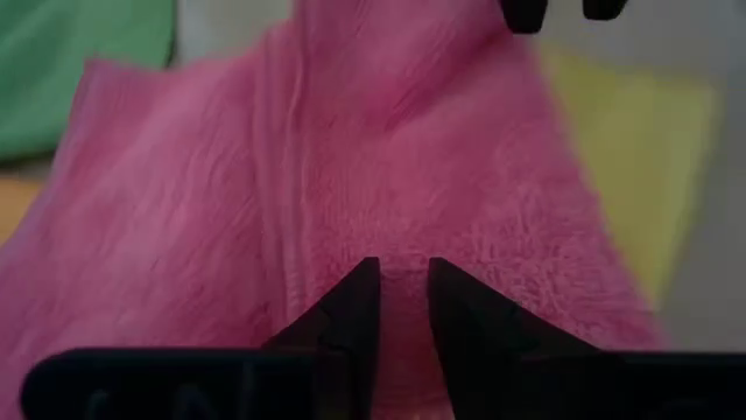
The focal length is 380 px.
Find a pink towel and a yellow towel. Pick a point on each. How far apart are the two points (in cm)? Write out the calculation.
Pink towel: at (340, 147), depth ≈ 13.3 cm
Yellow towel: at (638, 114), depth ≈ 15.2 cm
Offset in the image plane ≈ 12.1 cm
Depth offset = 15.2 − 13.3 = 1.9 cm
Total distance = √(offset in the image plane² + depth offset²) = √(12.1² + 1.9²) = 12.2 cm
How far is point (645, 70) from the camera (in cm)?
17.0
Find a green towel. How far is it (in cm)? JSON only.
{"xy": [58, 33], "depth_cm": 19.8}
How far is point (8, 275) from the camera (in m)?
0.114
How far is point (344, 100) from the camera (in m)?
0.141
